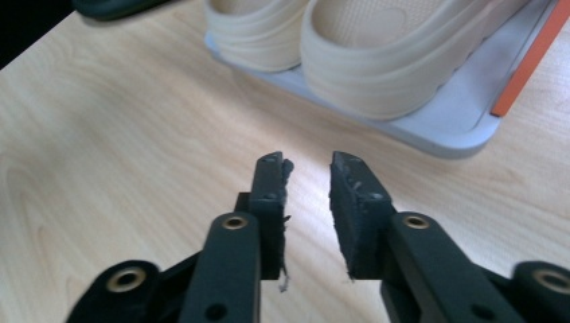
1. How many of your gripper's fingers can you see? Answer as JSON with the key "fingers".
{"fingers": 2}
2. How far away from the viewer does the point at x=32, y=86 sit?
12.9in
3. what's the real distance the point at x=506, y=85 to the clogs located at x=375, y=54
3.6in
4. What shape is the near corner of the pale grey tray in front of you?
Smoothly rounded
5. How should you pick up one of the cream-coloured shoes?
Grip it by the edge of its opening and lift it gently, without squashing it.
